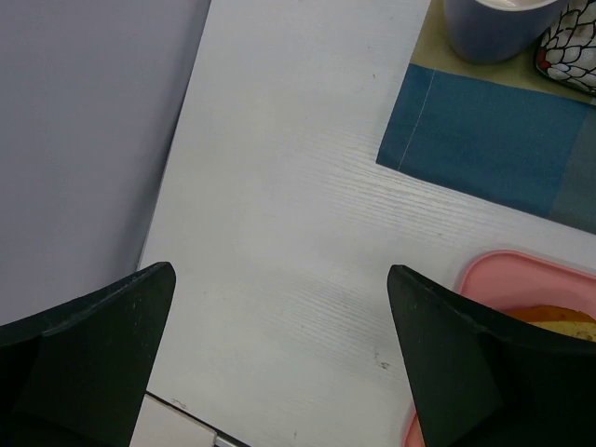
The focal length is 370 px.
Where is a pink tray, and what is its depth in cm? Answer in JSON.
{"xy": [506, 279], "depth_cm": 30.1}
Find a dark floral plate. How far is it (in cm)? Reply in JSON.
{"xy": [565, 53], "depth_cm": 27.7}
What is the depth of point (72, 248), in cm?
36.1
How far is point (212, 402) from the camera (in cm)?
38.7
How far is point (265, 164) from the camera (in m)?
0.371
